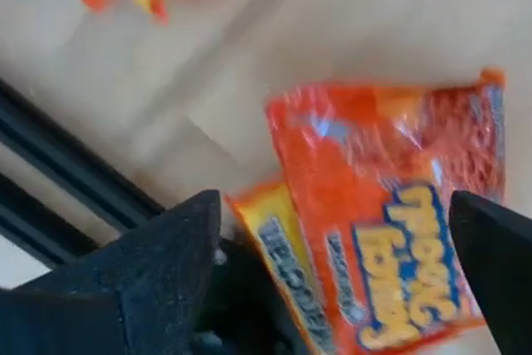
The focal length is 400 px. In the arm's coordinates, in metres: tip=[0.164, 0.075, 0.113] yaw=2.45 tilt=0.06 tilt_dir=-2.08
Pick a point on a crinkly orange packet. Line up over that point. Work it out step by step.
Crinkly orange packet: pixel (382, 147)
Where the gripper would land: (321, 131)
Error right in the picture ≈ 0.026 m
Error up in the picture ≈ -0.007 m
Picture right, in the arm's axes = (cos(yaw), sin(yaw)) = (cos(2.45), sin(2.45)) = (-0.770, 0.638)
Picture up, in the arm's axes = (-sin(yaw), cos(yaw)) = (-0.638, -0.770)
Move = error right * picture right + error up * picture up = 0.026 * (-0.770, 0.638) + (-0.007) * (-0.638, -0.770) = (-0.016, 0.022) m
Goal = tip + move = (0.164, 0.075) + (-0.016, 0.022) = (0.148, 0.097) m
Distance to move = sqrt((-0.016)^2 + 0.022^2) = 0.027 m
Already lined up (within 0.02 m)? 0.027 >= 0.02, so no
